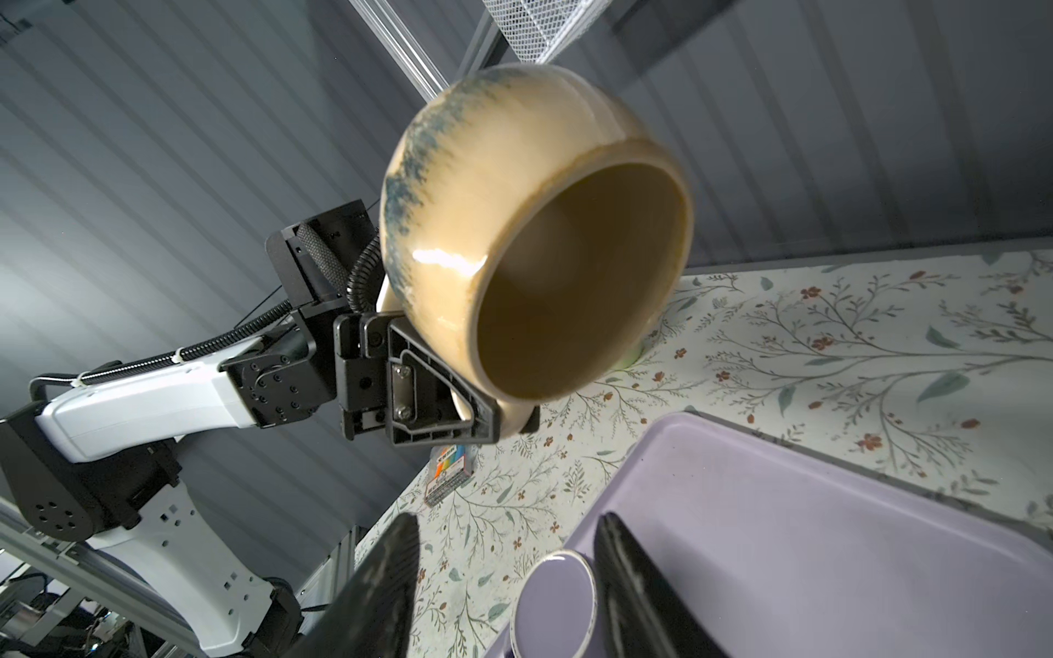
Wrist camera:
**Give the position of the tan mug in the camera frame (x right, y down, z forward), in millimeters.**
(6, -26, 84)

